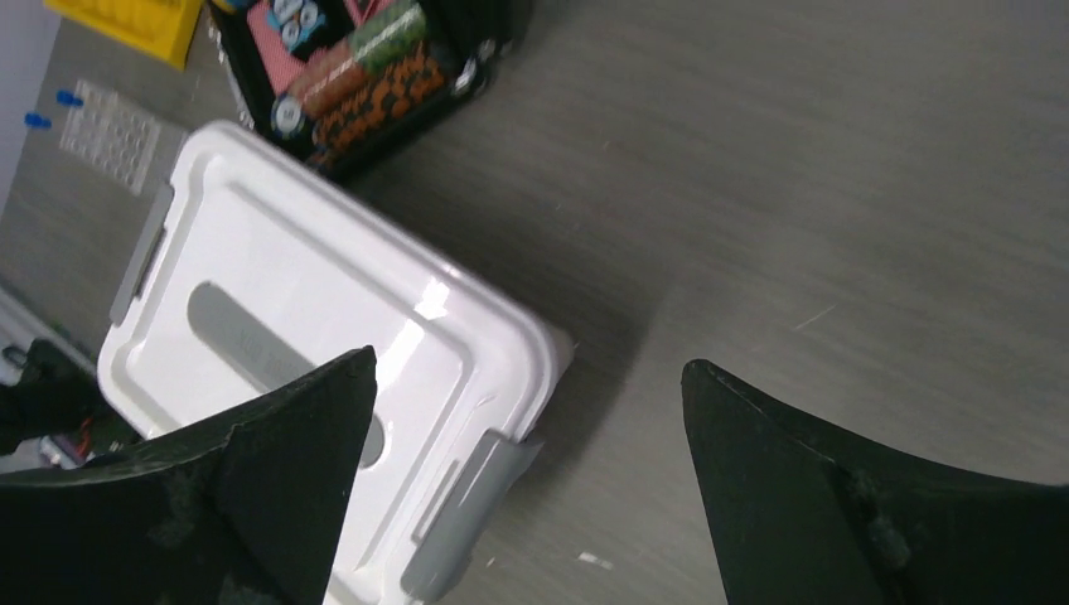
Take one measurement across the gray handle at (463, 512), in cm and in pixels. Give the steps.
Real size ~ 2.4 cm
Edge pixels: (445, 501), (484, 525)
Size in the image = sqrt((484 - 445)**2 + (525 - 501)**2) = 46 px
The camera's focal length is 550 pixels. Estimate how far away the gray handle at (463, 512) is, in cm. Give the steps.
Distance = focal length * real size / size in the image = 550 * 2.4 / 46 = 28.7 cm
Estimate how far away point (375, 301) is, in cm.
30.1
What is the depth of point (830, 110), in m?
0.36
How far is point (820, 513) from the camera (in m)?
0.08
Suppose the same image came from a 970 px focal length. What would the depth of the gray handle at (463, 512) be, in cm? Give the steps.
Distance = focal length * real size / size in the image = 970 * 2.4 / 46 = 50.6 cm
